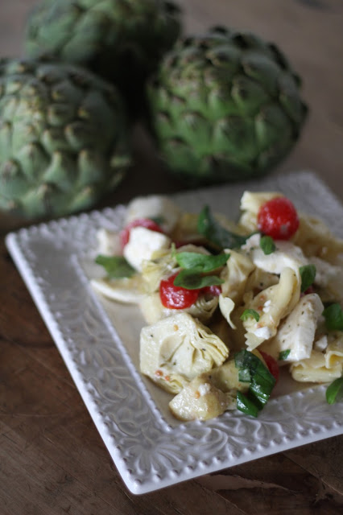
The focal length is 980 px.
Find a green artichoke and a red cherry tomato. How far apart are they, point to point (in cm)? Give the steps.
Green artichoke: pixel (225, 106), depth: about 60.0 cm
Red cherry tomato: pixel (138, 224), depth: about 56.9 cm
Difference in the image plane: about 9.0 cm
Depth difference = 60.0 - 56.9 = 3.1 cm
Distance = sqrt(difference in the image plane^2 + depth difference^2) = sqrt(9.0^2 + 3.1^2) = 9.5 cm
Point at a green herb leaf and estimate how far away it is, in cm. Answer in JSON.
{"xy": [256, 382], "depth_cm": 48.4}
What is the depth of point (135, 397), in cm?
49.5
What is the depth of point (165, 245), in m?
0.541
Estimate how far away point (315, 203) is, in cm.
63.1
